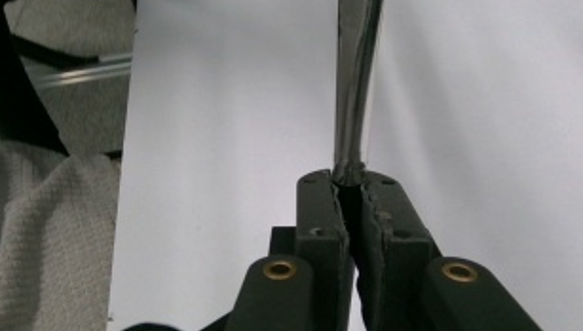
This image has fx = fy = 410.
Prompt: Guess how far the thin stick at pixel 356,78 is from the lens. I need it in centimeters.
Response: 8.1 cm

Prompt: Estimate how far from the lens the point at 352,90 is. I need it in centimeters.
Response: 8.3 cm

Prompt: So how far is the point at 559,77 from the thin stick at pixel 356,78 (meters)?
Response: 0.215 m

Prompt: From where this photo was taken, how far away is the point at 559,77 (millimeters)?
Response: 237 mm

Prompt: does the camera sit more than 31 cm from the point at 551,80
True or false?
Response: false

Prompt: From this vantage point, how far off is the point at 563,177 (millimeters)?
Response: 205 mm

